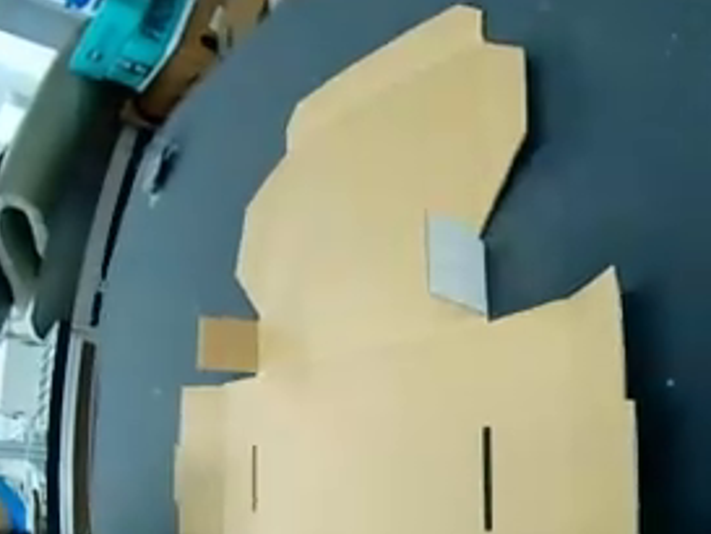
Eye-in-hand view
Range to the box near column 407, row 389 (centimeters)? 26.5 centimeters
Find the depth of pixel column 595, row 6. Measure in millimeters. 254 millimeters
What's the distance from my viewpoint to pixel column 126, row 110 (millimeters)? 2099 millimeters
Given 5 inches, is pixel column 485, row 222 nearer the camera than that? no
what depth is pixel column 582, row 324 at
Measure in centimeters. 19.9 centimeters
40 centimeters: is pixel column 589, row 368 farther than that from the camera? no
